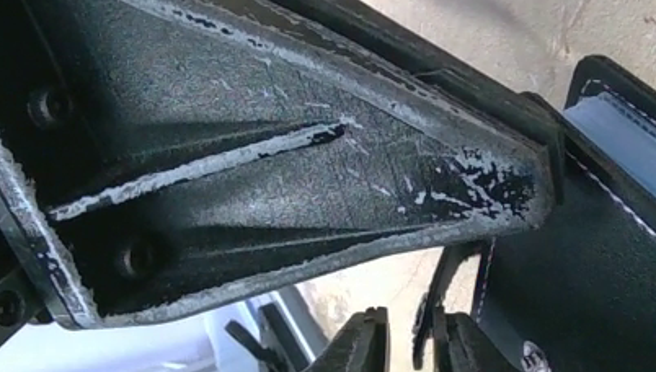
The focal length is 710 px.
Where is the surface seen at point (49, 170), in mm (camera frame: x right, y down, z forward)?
(-45, -3, 121)

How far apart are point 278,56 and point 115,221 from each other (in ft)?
0.149

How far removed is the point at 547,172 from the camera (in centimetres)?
10.8

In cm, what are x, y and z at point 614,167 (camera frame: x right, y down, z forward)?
(4.9, -0.3, 11.7)

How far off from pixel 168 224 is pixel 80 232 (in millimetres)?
15

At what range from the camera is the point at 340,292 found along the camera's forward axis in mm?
342

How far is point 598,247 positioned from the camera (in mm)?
119

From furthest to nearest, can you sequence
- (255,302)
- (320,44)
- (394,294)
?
(255,302) > (394,294) > (320,44)

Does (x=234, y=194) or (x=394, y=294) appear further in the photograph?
(x=394, y=294)

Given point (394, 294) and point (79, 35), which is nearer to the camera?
point (79, 35)

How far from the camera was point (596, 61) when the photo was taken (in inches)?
5.36

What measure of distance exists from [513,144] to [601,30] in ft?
0.151

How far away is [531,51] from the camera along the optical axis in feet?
0.517

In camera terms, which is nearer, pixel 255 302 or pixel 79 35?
pixel 79 35

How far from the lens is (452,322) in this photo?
0.130m

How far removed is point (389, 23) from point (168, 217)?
0.173ft

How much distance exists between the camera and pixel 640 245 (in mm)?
110

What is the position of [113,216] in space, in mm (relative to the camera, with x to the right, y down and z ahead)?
(-37, 5, 130)

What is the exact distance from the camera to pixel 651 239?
0.107 metres

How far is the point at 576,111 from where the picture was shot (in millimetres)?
135

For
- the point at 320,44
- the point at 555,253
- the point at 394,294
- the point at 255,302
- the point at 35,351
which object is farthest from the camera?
the point at 35,351

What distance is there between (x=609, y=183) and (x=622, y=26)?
0.036 metres

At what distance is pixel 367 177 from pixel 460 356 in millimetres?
32
